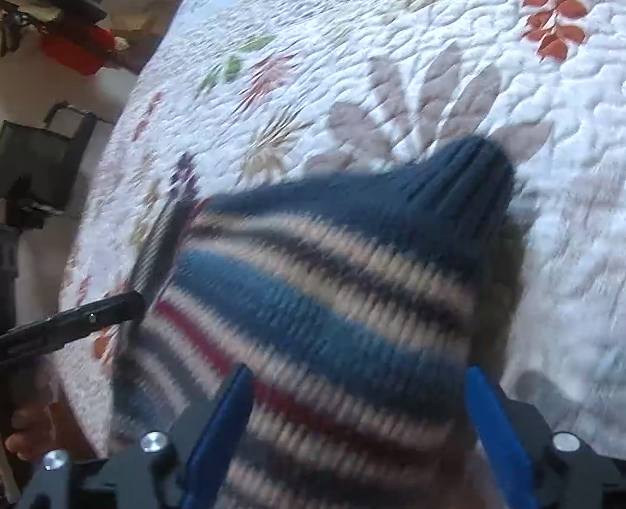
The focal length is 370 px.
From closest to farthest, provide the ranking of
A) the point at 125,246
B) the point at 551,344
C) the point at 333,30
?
the point at 551,344 → the point at 333,30 → the point at 125,246

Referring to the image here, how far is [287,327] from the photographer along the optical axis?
0.444 feet

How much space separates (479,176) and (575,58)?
12.7 centimetres

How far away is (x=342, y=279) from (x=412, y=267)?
25mm

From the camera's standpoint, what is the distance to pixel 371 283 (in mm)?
123

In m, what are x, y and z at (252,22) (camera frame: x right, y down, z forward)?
(-0.096, -0.330, 0.447)

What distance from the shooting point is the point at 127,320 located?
0.233 meters

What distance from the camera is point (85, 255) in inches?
23.51

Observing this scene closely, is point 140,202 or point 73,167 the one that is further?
point 73,167

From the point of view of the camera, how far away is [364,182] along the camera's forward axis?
0.509 feet

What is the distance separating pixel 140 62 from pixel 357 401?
93.47 inches

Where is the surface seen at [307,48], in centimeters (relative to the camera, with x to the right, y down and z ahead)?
(-1.1, -20.5, 32.8)

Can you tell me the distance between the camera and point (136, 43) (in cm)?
178.0

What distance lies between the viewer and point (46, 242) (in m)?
1.670

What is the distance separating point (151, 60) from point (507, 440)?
924 millimetres

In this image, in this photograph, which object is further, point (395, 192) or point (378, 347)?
point (395, 192)

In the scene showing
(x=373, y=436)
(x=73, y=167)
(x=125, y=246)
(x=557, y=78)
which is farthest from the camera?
(x=73, y=167)

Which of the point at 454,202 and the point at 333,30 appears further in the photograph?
the point at 333,30

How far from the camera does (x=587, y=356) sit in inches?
4.73

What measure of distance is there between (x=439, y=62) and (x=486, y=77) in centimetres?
4.1

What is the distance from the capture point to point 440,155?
14.2 centimetres

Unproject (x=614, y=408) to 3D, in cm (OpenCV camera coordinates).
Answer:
(12.4, 6.3, 10.4)

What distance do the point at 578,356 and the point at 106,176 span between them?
76.9 cm
